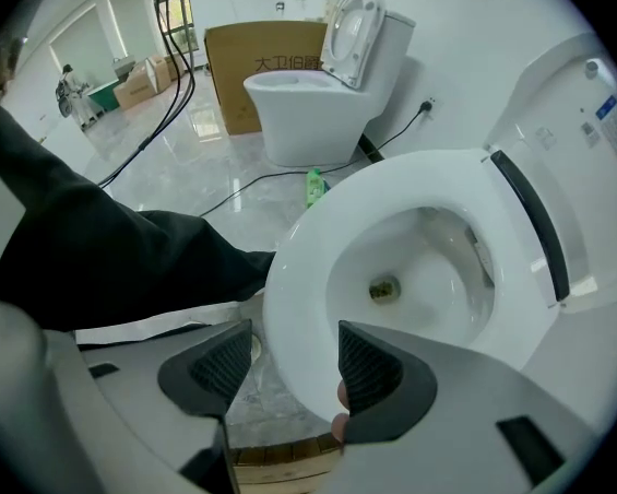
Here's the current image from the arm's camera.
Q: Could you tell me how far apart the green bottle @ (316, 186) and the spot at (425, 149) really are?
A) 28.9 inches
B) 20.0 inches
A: B
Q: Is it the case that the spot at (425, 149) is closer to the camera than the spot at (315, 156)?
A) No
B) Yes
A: B
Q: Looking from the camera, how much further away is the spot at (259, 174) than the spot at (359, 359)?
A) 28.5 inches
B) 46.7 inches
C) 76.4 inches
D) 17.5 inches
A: A
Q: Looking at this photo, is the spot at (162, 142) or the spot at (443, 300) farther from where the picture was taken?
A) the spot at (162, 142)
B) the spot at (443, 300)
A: A
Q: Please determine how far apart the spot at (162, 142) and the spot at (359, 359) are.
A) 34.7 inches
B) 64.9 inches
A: B
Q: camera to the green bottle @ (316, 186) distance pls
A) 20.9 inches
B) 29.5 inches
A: B
